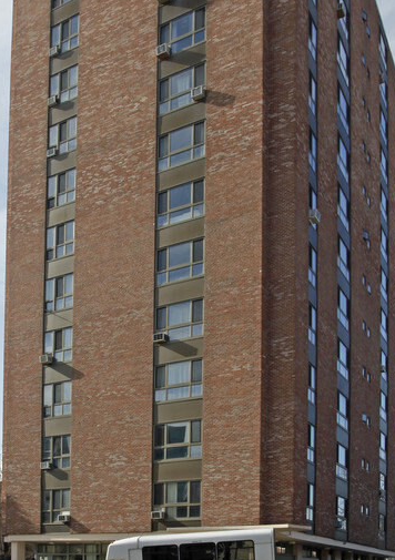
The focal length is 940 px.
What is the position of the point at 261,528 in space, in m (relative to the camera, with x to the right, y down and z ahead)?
(1.87, 7.23, 28.41)

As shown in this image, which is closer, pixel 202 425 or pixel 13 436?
pixel 202 425

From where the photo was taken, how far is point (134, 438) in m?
41.9

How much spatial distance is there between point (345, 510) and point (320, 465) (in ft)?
21.5

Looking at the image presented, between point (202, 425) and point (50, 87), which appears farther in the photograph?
point (50, 87)

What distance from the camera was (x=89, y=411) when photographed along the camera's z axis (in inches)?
1729

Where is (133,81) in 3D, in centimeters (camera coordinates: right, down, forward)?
(-309, -959, 4510)

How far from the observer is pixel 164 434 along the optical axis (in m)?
41.1

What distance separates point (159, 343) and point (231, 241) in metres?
5.67

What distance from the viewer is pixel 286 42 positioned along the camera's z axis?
1631 inches

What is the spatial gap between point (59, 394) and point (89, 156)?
11.5 metres

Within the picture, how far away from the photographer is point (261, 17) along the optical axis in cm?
4083

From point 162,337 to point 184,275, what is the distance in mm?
2852

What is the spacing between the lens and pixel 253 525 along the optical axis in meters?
37.4

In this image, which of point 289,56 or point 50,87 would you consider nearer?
point 289,56

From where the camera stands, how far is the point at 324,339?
147 feet

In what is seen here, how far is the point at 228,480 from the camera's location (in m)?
38.5

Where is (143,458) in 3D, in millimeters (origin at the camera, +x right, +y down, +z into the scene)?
(-2305, 7628, 41546)

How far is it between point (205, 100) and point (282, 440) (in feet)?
49.9

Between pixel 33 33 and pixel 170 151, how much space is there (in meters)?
13.3

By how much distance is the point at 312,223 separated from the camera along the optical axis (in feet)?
141
